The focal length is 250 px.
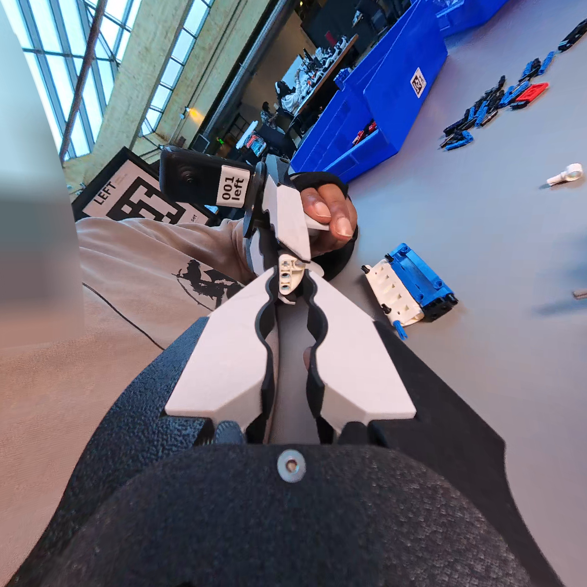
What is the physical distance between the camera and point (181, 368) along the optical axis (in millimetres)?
75

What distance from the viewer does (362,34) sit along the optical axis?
4.966m

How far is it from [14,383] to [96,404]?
0.182 ft

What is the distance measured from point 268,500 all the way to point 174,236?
0.434 m

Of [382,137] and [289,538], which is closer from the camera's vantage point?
[289,538]

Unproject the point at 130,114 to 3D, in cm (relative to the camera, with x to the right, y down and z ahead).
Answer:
(-287.6, -315.1, 434.2)

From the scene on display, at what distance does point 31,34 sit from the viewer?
356.8 cm

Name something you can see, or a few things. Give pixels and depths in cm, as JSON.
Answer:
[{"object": "grey table", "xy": [476, 238], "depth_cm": 19.6}, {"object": "blue plastic bin", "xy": [381, 95], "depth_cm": 35.3}, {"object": "blue-and-white brick sub-assembly", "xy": [409, 286], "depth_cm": 21.0}]

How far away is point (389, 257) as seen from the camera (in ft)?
0.795

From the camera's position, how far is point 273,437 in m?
0.247

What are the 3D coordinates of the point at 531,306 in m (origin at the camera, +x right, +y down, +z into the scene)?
(0.138, 0.007, 0.142)

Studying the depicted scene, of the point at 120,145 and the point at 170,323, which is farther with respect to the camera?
the point at 120,145

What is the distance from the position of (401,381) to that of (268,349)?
4.1 cm

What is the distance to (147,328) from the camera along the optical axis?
259mm

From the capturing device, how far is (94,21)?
3366 millimetres

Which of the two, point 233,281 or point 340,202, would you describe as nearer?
point 340,202

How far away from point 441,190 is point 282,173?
185mm

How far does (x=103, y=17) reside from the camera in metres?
4.042
